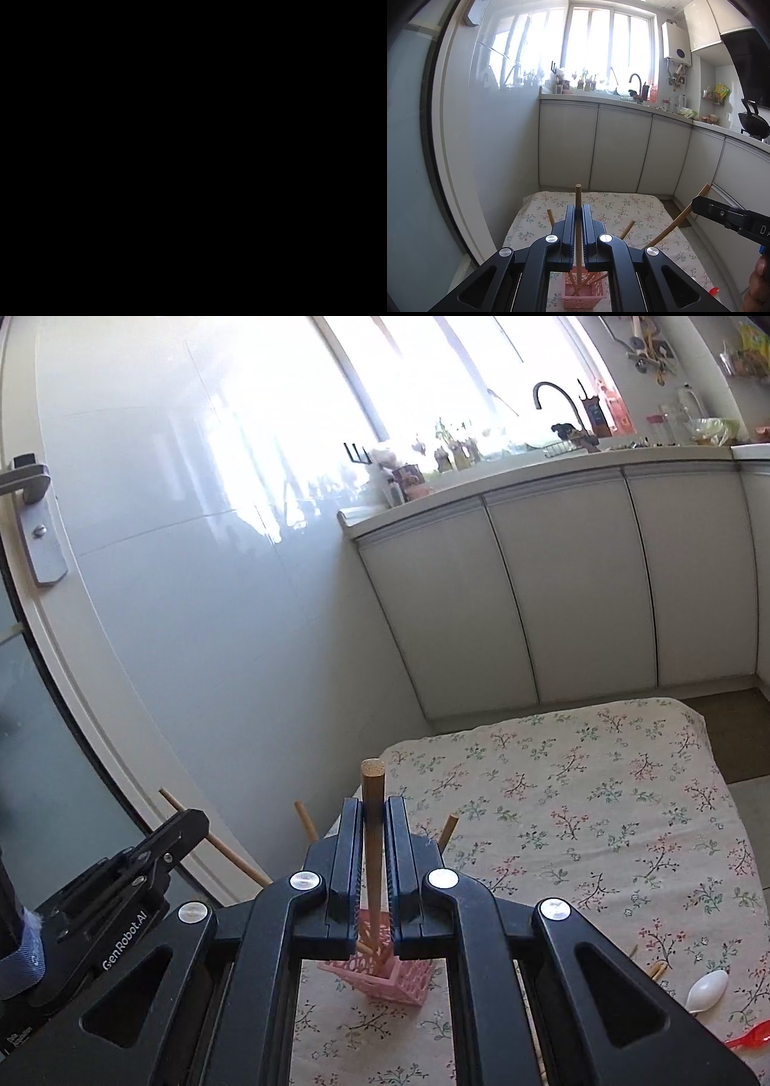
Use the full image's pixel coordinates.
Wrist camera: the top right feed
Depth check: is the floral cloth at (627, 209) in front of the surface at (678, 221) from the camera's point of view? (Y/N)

N.

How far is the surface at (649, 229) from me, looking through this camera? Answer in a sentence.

The estimated depth of the surface at (649, 229) from the camera is 466 millimetres.

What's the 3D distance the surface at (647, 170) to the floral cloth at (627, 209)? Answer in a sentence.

Taking depth into account, the surface at (647, 170) and the floral cloth at (627, 209) are 648 millimetres apart.

